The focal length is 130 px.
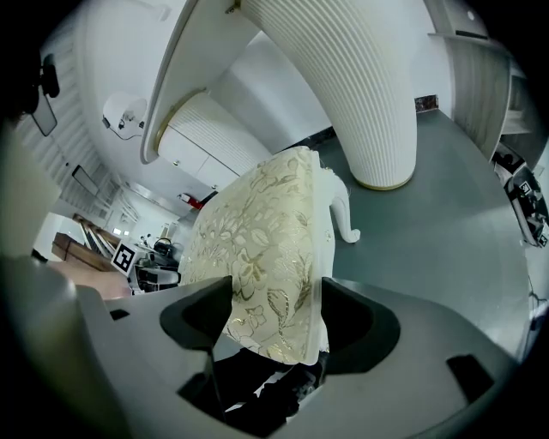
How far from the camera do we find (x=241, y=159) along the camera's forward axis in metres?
0.587

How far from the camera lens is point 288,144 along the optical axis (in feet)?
2.910

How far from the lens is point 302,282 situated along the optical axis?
79 mm

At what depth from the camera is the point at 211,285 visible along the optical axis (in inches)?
2.55

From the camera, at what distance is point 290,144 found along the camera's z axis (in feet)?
2.909

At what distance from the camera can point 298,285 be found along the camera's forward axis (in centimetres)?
7.9

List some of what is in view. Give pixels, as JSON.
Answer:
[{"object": "white stool leg", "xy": [343, 211]}]

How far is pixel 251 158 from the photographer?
2.016ft

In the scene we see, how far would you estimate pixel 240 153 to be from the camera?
0.574m
